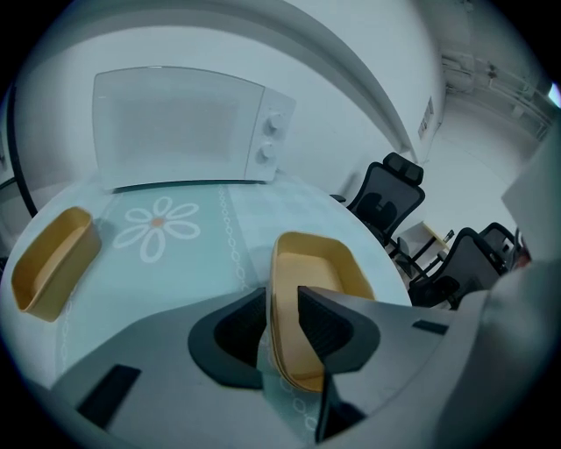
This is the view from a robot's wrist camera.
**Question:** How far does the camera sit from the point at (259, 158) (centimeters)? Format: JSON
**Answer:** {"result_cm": 33.3}

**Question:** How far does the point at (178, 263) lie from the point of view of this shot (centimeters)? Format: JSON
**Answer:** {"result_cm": 14.3}

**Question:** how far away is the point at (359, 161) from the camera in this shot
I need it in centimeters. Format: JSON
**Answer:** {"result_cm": 108.4}

